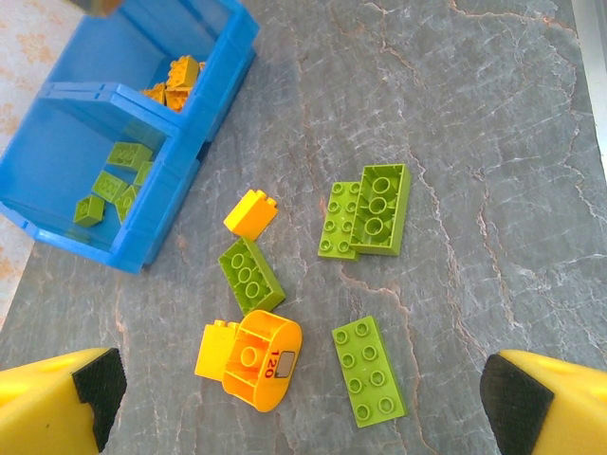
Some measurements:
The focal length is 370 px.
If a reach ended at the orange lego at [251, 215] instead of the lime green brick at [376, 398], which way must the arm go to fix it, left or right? Right.
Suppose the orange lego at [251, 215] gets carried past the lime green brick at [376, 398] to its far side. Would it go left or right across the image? Right.
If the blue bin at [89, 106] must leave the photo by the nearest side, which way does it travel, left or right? Left.
